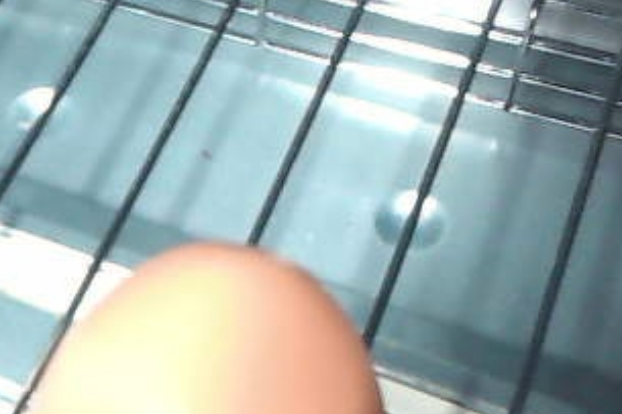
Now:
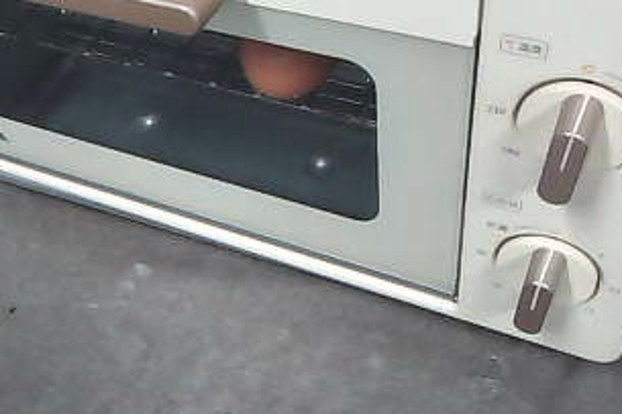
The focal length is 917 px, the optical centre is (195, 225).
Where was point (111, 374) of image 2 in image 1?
out of view
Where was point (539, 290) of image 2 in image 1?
out of view
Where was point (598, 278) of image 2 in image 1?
out of view
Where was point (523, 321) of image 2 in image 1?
out of view
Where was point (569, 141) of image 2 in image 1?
out of view
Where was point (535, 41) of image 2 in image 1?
out of view
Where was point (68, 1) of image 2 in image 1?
out of view
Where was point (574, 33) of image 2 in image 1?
out of view
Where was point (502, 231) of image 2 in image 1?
out of view
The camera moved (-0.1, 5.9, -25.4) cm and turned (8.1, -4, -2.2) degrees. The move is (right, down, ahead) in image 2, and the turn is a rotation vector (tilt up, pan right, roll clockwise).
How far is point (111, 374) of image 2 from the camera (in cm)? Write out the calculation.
In image 1: out of view, so can't triangulate
Estimated depth: about 43.1 cm
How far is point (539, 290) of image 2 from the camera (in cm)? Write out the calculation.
In image 1: out of view, so can't triangulate
Estimated depth: about 32.0 cm
